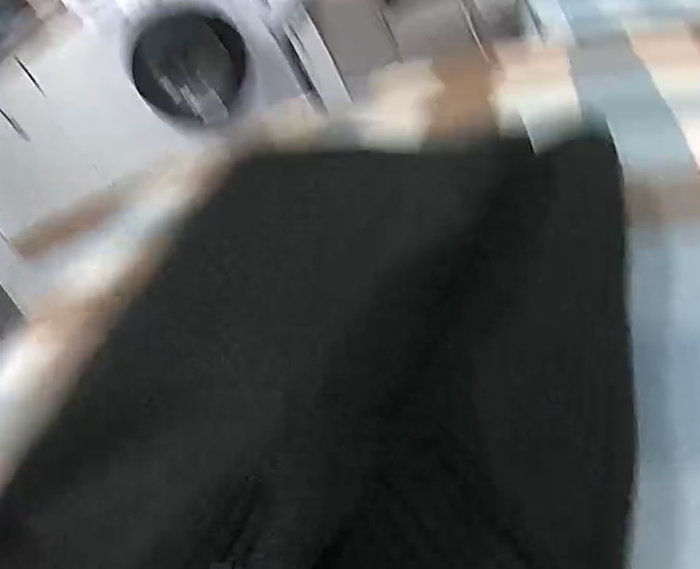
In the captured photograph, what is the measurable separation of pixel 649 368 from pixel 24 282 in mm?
2779

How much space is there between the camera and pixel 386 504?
0.533 ft

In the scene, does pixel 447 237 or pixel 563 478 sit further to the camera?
pixel 447 237

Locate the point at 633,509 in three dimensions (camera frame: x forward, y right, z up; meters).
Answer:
(0.149, 0.084, -0.058)

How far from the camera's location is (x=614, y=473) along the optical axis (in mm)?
152

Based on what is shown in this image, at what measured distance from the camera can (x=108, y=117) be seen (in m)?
2.329

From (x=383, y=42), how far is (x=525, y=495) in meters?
1.812

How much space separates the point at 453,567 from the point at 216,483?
0.287 feet

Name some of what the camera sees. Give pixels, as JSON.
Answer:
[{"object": "garment", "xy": [328, 371]}]

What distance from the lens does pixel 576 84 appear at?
428 millimetres

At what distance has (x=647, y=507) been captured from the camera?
0.149 m

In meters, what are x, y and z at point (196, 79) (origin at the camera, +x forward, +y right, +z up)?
(2.111, -0.535, 0.796)

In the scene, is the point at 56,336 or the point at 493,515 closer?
the point at 493,515

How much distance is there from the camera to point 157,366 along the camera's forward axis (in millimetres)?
265

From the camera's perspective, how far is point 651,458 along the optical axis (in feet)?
0.528

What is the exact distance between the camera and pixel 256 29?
194.7cm

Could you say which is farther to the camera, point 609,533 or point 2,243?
point 2,243

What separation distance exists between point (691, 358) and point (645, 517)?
0.065 m
